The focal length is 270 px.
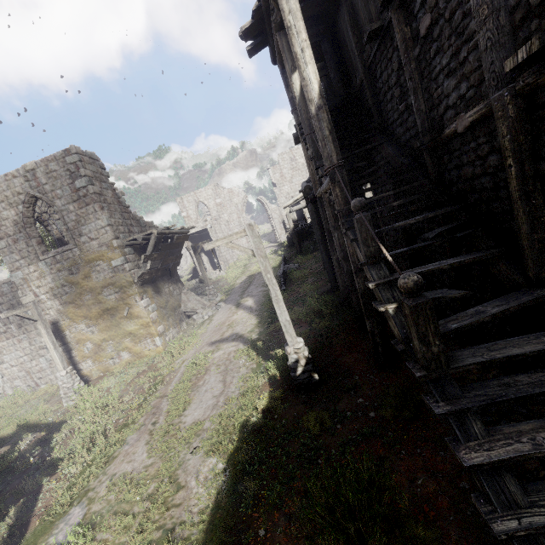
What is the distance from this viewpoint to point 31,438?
451 inches

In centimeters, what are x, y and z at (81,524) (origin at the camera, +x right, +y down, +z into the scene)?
(-403, 530, 574)

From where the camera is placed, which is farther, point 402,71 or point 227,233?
point 227,233

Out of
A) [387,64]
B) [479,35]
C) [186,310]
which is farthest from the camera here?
[186,310]

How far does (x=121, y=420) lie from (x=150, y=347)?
5.15 m

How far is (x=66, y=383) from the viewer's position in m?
13.2

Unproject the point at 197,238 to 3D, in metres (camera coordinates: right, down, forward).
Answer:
(-10.03, -4.47, 36.25)

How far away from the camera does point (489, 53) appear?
141 inches

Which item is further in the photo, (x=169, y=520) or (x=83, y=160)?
(x=83, y=160)

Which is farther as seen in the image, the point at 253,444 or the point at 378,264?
the point at 253,444

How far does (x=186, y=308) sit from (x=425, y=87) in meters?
17.1

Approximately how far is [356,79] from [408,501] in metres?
11.2

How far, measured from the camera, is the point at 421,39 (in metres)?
5.28

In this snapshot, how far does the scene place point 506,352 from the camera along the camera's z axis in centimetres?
349

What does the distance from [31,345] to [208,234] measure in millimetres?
24321

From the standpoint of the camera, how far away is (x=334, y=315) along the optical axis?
1153 centimetres

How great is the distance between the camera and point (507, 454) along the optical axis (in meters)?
2.88

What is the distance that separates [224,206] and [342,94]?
2861cm

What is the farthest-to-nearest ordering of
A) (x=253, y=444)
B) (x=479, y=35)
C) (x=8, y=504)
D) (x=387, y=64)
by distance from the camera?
(x=8, y=504) > (x=387, y=64) > (x=253, y=444) > (x=479, y=35)

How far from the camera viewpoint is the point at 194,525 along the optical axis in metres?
4.87

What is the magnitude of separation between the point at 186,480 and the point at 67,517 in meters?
2.91

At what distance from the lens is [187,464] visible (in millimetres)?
6281

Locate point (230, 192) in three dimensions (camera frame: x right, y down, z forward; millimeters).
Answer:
(-5733, -10829, 37062)
